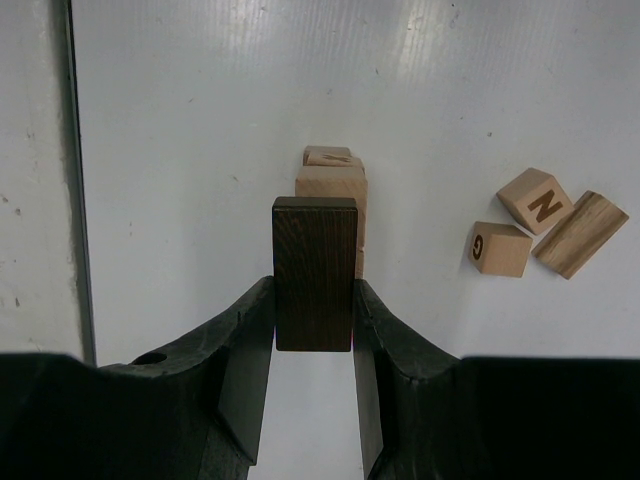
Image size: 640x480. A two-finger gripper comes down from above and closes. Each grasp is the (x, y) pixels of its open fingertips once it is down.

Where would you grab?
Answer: [[475, 272], [552, 166]]

